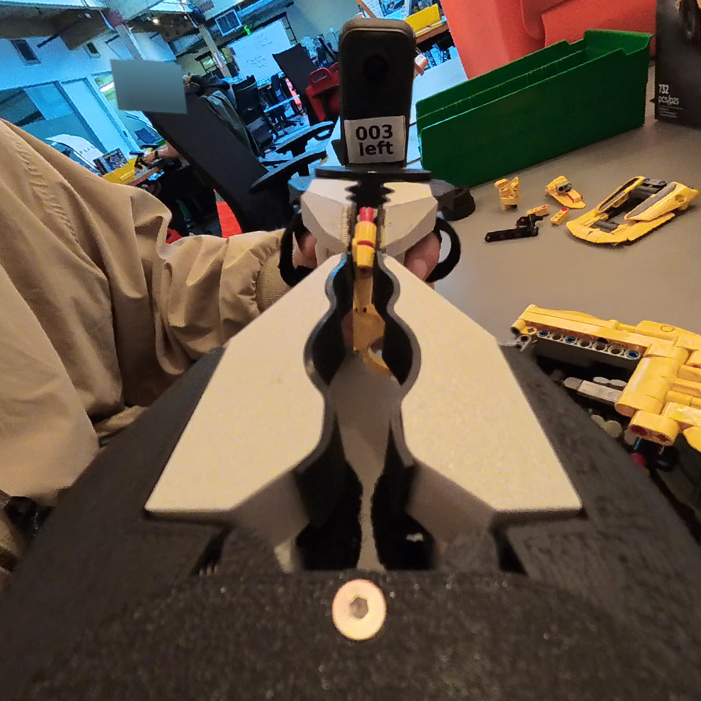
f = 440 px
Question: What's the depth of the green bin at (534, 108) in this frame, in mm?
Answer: About 507 millimeters.

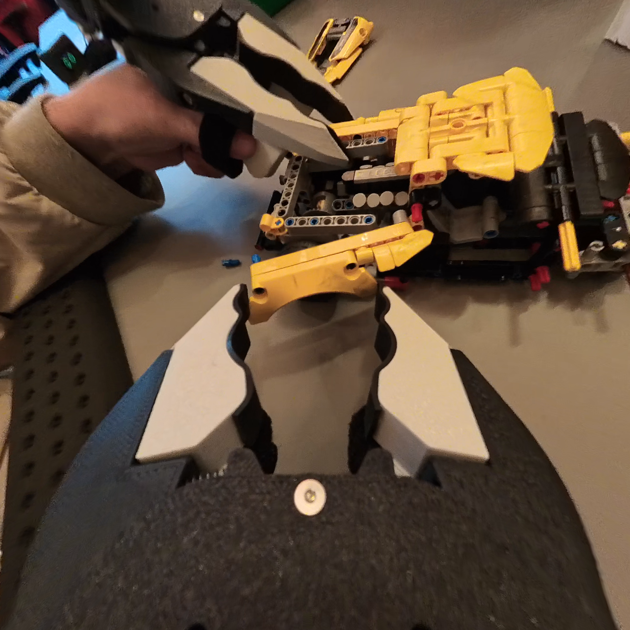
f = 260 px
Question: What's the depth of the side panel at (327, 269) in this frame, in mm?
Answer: About 132 millimeters.

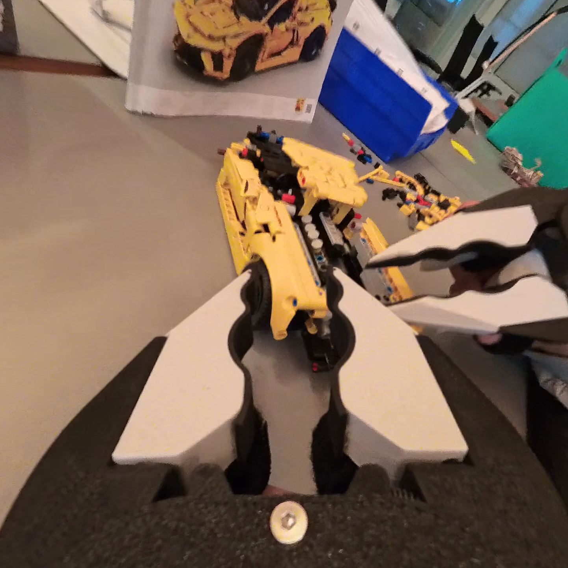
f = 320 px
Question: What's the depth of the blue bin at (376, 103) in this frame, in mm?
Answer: About 486 millimeters.

